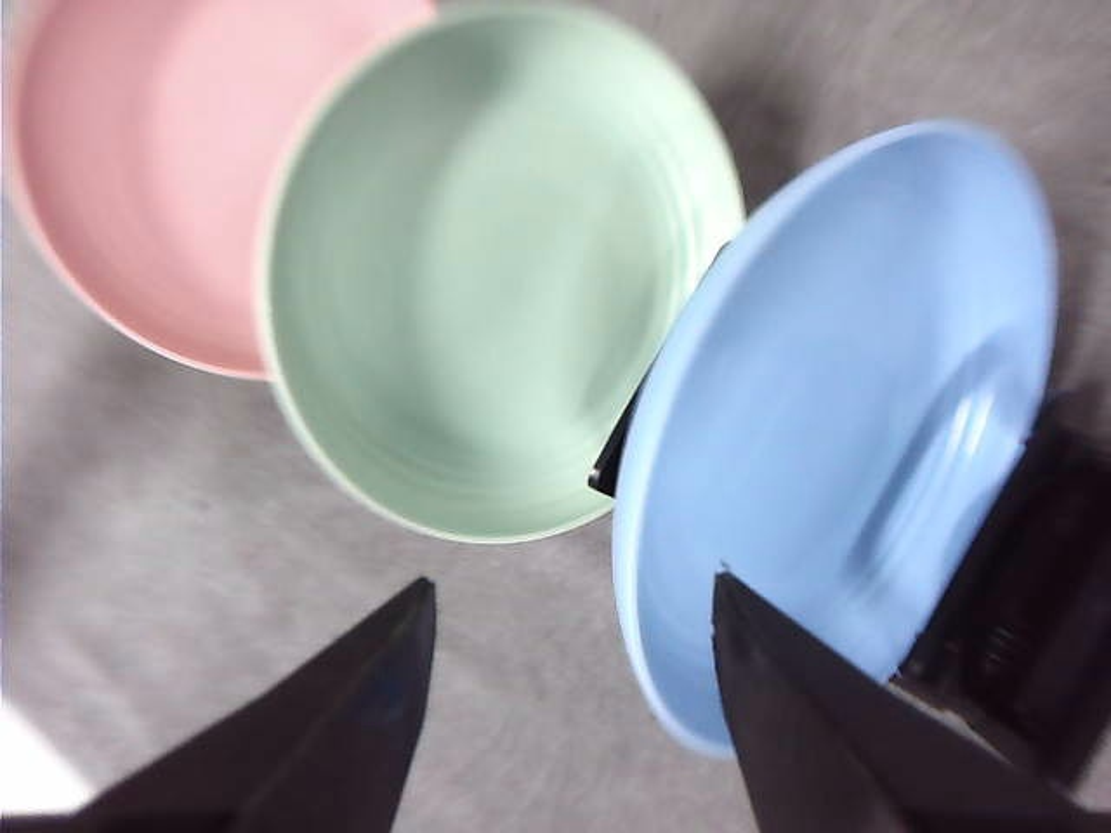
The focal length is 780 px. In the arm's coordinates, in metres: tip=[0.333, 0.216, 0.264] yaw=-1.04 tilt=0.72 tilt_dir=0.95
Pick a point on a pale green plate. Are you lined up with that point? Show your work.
Pale green plate: at (504, 209)
Spot straight below the gripper: (699, 619)
Gap right in the image ~ -0.072 m
Gap up in the image ~ 0.151 m
Image right, in the arm's axes = (cos(yaw), sin(yaw)) = (cos(-1.04), sin(-1.04)) = (0.506, -0.862)
Image up, in the arm's axes = (-sin(yaw), cos(yaw)) = (0.862, 0.506)
Move = gap right * image right + gap up * image up = -0.072 * (0.506, -0.862) + 0.151 * (0.862, 0.506) = (0.094, 0.138) m
Goal = tip + move = (0.333, 0.216) + (0.094, 0.138) = (0.427, 0.354) m
Length of the move = sqrt(0.094**2 + 0.138**2) = 0.167 m
Lined up (within 0.02 m)? 0.167 >= 0.02, so no
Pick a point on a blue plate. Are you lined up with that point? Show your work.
Blue plate: at (842, 394)
Spot straight below the gripper: (699, 619)
Gap right in the image ~ 0.045 m
Gap up in the image ~ 0.072 m
Image right, in the arm's axes = (cos(yaw), sin(yaw)) = (cos(-1.04), sin(-1.04)) = (0.506, -0.862)
Image up, in the arm's axes = (-sin(yaw), cos(yaw)) = (0.862, 0.506)
Move = gap right * image right + gap up * image up = 0.045 * (0.506, -0.862) + 0.072 * (0.862, 0.506) = (0.085, -0.002) m
Goal = tip + move = (0.333, 0.216) + (0.085, -0.002) = (0.418, 0.214) m
Length of the move = sqrt(0.085**2 + (-0.002)**2) = 0.085 m
Lined up (within 0.02 m)? 0.085 >= 0.02, so no
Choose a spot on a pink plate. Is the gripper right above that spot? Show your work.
Pink plate: at (157, 111)
Spot straight below the gripper: (699, 619)
Gap right in the image ~ -0.225 m
Gap up in the image ~ 0.210 m
Image right, in the arm's axes = (cos(yaw), sin(yaw)) = (cos(-1.04), sin(-1.04)) = (0.506, -0.862)
Image up, in the arm's axes = (-sin(yaw), cos(yaw)) = (0.862, 0.506)
Move = gap right * image right + gap up * image up = -0.225 * (0.506, -0.862) + 0.210 * (0.862, 0.506) = (0.067, 0.300) m
Goal = tip + move = (0.333, 0.216) + (0.067, 0.300) = (0.400, 0.516) m
Length of the move = sqrt(0.067**2 + 0.300**2) = 0.307 m
Lined up (within 0.02 m)? 0.307 >= 0.02, so no
